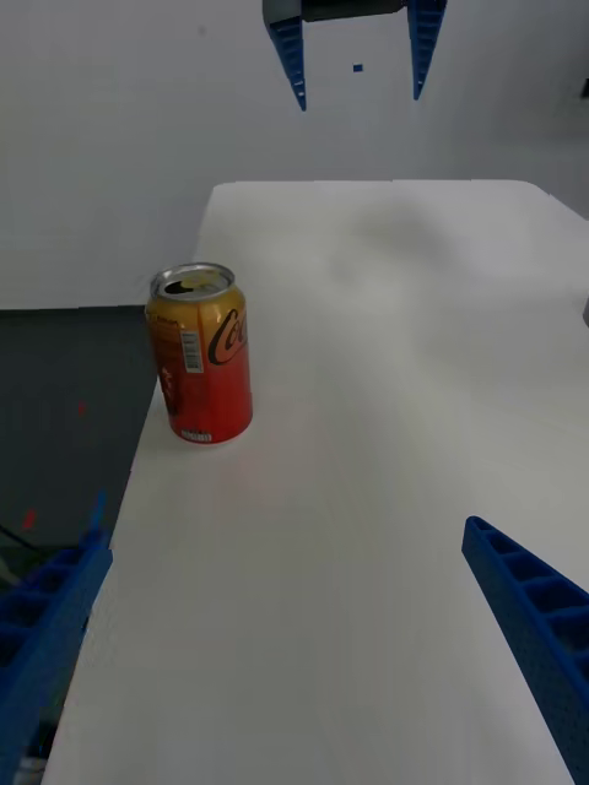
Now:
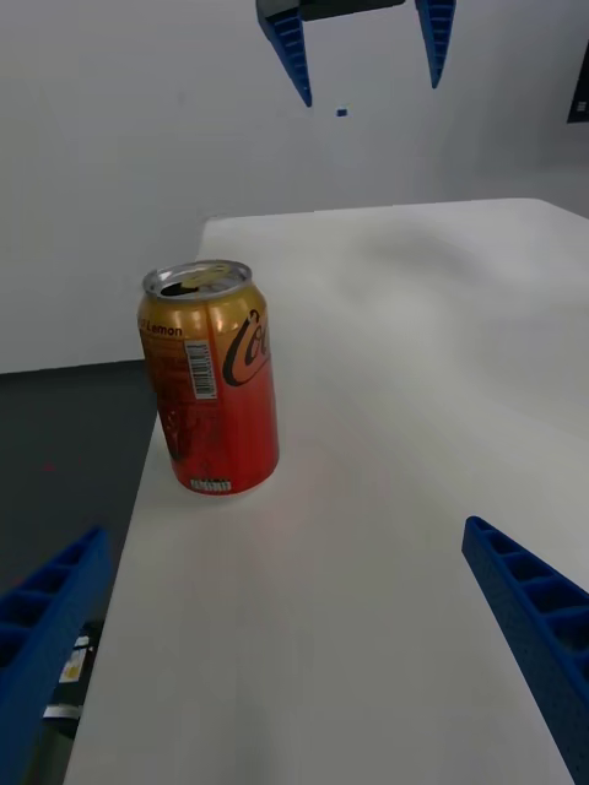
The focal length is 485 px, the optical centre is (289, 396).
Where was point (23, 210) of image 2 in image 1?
[35, 152]
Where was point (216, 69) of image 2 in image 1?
[233, 18]
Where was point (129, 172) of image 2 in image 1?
[141, 120]
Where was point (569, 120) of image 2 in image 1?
[583, 96]
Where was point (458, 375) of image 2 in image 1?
[410, 358]
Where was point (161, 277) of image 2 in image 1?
[165, 276]
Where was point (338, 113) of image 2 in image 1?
[354, 69]
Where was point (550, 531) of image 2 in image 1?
[448, 488]
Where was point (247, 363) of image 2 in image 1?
[226, 348]
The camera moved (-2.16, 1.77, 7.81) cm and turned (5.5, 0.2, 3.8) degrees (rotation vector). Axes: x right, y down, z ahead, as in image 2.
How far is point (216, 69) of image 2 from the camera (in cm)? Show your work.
In image 1: (233, 18)
Lens distortion: too large to triangulate
Depth ~ 145.3 cm
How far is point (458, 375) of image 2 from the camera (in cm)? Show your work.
In image 1: (410, 358)
Lens distortion: small
Without the rotation = (410, 358) rotated by (-5.5, -0.2, -3.8) degrees = (407, 397)
Parallax in x = 407 - 458 = -51 px
Pixels from centre = 407 - 289 = 118 px
Depth = (focal length * move right - pixels from centre * move ahead) / parallax = (485 * (-2.16) - 118 * 7.81) / (-51) = (-1047.6 - 921.58) / (-51) = -1969.18 / (-51) = 38.6 cm
